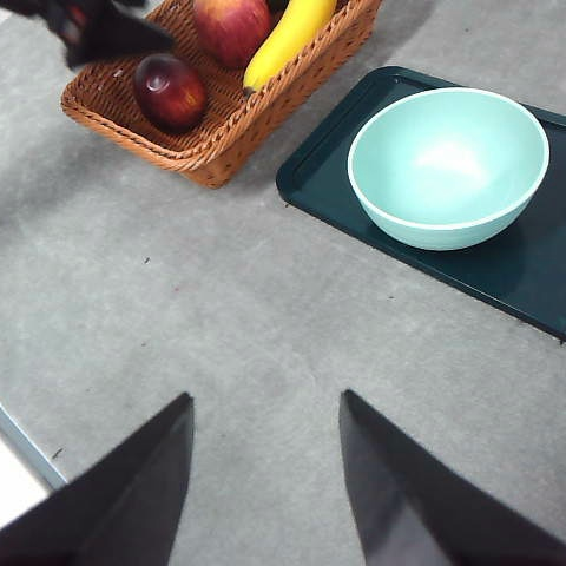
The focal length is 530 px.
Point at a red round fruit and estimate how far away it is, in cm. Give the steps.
Location: (169, 89)
Opposite edges: (139, 107), (199, 77)
Apparent span = √((199 - 139)² + (107 - 77)²) = 67 px
Physical span ≈ 5.8 cm
Depth = focal length × physical span / apparent span = 530 × 5.8 / 67 = 45.9 cm
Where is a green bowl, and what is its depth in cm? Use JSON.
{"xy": [447, 164], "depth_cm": 39.3}
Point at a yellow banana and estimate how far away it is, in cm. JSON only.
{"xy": [276, 47], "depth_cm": 45.1}
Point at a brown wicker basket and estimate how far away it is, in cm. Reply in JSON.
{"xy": [209, 153], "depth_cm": 39.1}
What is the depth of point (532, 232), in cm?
35.7
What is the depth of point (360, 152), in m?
0.364
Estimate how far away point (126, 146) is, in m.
0.428
